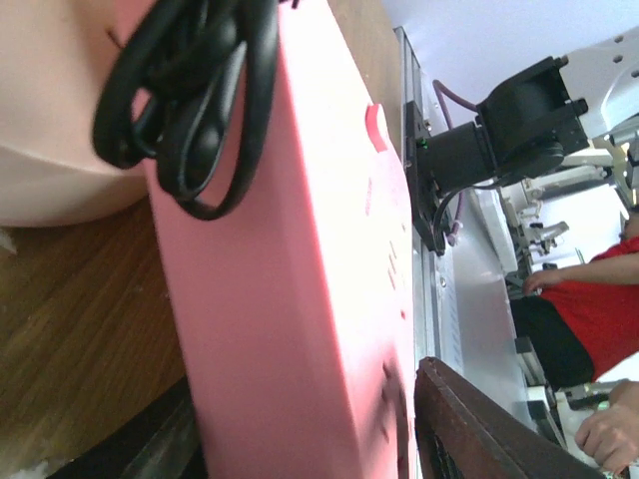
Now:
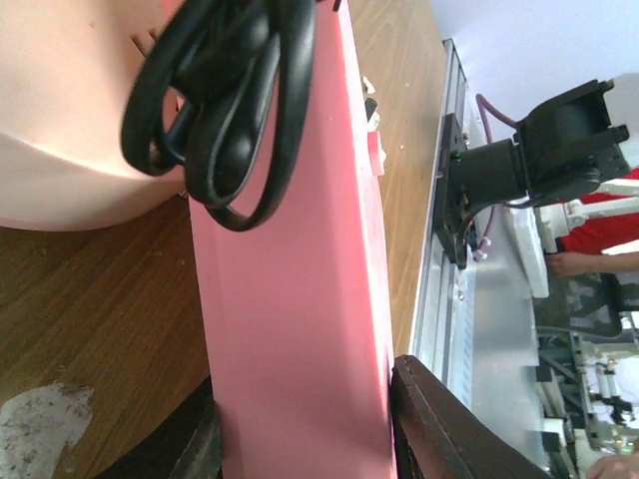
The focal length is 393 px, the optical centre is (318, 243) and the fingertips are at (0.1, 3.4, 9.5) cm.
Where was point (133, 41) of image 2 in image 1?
[108, 34]
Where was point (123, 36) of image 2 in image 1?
[93, 33]
